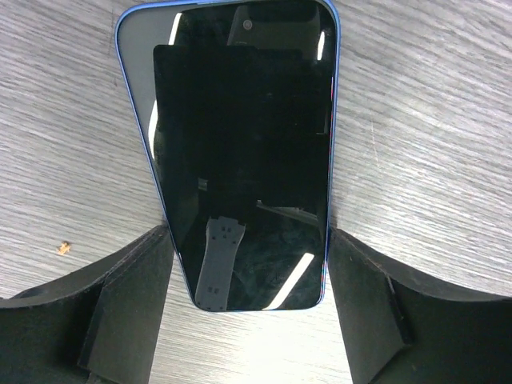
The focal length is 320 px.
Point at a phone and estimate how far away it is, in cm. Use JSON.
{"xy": [232, 80], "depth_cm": 11.0}
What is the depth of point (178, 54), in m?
0.10
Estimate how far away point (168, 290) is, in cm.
17.4
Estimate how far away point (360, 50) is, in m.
0.11
